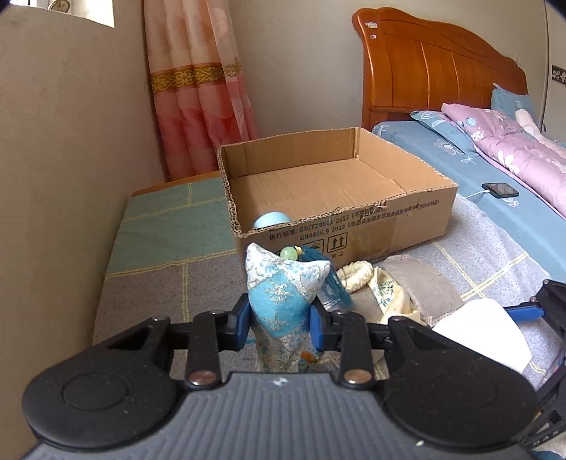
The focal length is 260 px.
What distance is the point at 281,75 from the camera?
3.503 ft

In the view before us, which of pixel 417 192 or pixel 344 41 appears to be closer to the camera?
pixel 417 192

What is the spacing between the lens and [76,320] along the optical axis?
0.209m

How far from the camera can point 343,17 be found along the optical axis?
92.8 cm

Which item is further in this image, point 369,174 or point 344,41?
point 344,41

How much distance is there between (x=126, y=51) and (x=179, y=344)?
67.3 centimetres

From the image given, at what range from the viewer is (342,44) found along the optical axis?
1.021 meters

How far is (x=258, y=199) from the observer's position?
0.363 meters

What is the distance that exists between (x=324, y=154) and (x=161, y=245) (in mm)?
309

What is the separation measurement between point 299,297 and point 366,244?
15.6cm

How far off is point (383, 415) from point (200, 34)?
88.6 centimetres

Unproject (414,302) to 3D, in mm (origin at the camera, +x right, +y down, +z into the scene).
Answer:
(120, 58, 209)

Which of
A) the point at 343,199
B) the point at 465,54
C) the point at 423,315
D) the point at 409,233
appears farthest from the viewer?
the point at 465,54

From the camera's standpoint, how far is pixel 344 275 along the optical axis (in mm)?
245

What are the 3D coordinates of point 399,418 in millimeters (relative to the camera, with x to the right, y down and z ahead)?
(26, 39, 42)

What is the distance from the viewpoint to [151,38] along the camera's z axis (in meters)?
0.549

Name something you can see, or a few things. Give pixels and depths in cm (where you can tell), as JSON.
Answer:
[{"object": "open brown cardboard box", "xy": [417, 193], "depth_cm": 23.1}, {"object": "blue tassel", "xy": [332, 279]}]

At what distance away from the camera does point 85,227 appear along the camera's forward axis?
0.884ft
